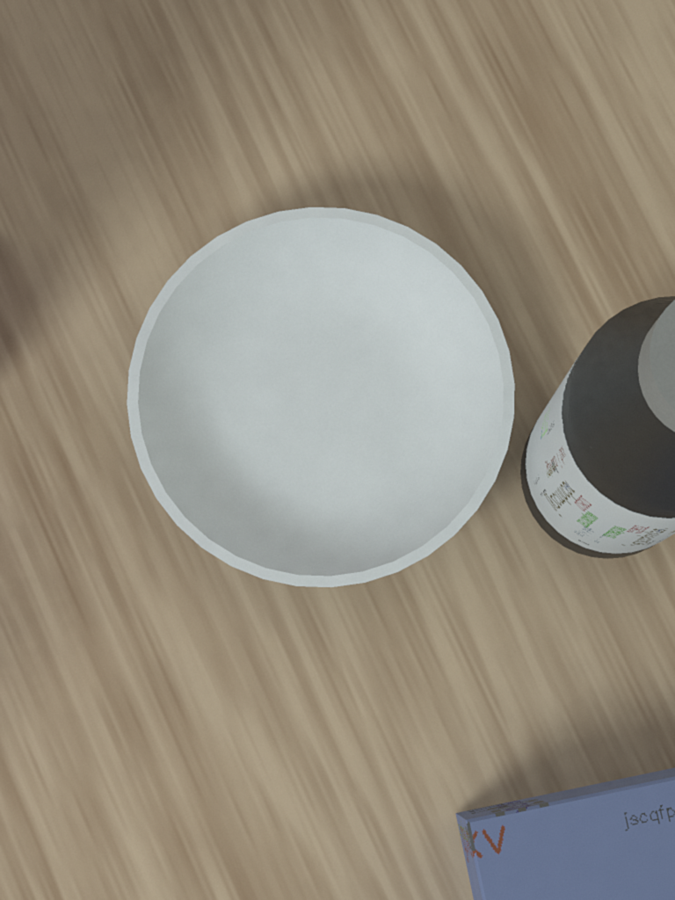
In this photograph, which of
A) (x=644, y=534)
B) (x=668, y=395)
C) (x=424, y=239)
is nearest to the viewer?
(x=668, y=395)

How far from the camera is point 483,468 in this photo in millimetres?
460

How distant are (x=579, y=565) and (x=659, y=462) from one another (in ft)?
0.398

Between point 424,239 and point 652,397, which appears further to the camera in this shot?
point 424,239

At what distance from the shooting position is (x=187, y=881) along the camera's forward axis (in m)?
0.461

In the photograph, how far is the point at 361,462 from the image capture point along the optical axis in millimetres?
476

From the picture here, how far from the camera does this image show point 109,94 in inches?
19.63

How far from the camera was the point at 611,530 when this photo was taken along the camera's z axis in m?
0.421

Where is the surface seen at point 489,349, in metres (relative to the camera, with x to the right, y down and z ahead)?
(0.042, -0.028, 0.466)

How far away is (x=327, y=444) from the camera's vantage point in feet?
1.565

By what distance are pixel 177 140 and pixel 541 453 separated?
150mm

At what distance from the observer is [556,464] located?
0.411m

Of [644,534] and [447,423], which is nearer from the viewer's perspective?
[644,534]

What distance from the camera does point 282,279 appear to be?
481 millimetres

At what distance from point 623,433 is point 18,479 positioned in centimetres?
19.3

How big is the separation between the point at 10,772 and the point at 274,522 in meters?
0.100

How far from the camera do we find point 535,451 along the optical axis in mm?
442

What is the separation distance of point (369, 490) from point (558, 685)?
0.247 feet

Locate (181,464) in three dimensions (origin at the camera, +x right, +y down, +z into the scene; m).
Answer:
(-0.043, 0.004, 0.468)

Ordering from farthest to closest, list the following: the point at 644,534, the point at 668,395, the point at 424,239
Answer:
the point at 424,239 > the point at 644,534 > the point at 668,395

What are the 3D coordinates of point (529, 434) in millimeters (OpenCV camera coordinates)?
(55, -4, 481)

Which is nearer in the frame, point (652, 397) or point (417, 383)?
point (652, 397)

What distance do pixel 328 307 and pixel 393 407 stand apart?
0.034 meters
